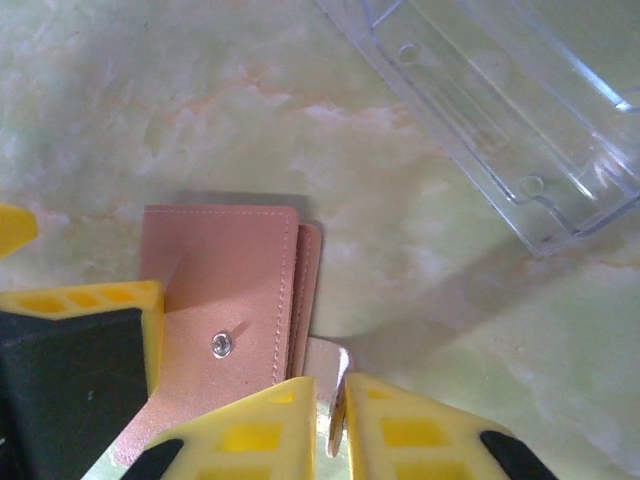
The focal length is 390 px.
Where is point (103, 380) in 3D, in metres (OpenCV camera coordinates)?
(-0.064, 0.041, 0.112)

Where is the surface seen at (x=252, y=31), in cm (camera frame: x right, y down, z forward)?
(-3.0, -8.9, 16.4)

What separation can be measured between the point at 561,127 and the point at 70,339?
0.495ft

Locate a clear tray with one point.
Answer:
(500, 110)

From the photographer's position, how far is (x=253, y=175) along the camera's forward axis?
159 mm

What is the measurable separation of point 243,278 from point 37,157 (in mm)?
157

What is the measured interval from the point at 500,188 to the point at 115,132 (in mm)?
177

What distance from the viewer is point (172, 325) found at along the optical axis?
157 millimetres

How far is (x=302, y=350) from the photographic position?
0.142 metres

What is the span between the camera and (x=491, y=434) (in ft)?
0.205

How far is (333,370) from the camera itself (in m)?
0.139

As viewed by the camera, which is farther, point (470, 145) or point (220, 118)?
point (220, 118)

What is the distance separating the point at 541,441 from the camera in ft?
0.373

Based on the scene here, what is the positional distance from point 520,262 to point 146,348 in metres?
0.121

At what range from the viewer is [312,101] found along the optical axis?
151 millimetres

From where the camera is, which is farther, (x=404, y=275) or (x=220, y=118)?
(x=220, y=118)

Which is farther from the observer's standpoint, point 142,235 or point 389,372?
point 142,235

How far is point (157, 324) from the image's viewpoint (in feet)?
0.448
